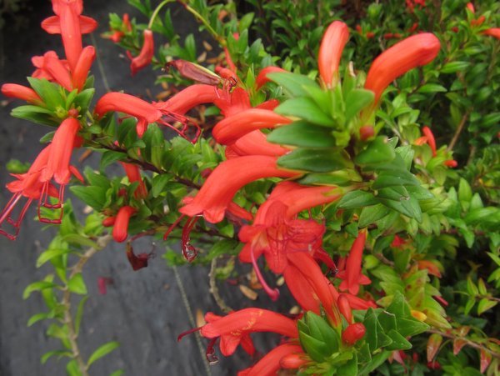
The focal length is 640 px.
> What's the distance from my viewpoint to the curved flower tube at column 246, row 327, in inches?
About 7.5in.
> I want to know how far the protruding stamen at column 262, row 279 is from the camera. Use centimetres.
About 16.4cm.
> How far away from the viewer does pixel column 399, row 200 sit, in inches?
About 6.6in.
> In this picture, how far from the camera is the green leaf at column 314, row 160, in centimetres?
About 15.4cm.
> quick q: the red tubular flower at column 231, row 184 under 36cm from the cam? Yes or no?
Yes.
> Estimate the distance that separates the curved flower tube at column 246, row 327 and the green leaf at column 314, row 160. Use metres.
About 0.062m.
